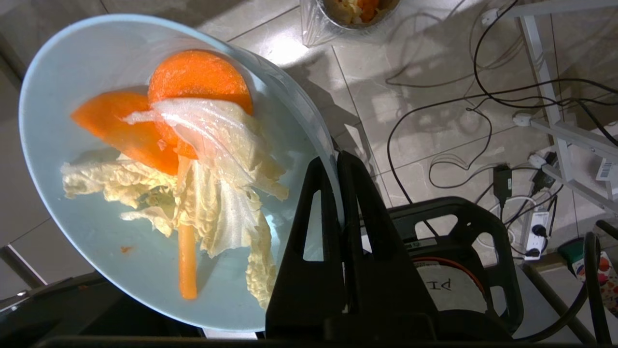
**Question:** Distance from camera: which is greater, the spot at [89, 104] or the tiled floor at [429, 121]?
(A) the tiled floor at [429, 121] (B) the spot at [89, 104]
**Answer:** A

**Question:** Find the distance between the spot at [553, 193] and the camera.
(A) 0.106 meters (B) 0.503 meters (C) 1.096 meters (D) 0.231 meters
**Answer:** C

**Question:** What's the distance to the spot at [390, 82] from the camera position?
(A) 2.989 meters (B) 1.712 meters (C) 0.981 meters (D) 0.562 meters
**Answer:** C

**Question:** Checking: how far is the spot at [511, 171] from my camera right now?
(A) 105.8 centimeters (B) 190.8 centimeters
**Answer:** A

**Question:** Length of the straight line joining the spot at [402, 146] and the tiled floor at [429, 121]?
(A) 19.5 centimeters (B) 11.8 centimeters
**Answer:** B

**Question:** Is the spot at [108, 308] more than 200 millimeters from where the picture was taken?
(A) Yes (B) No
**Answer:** A

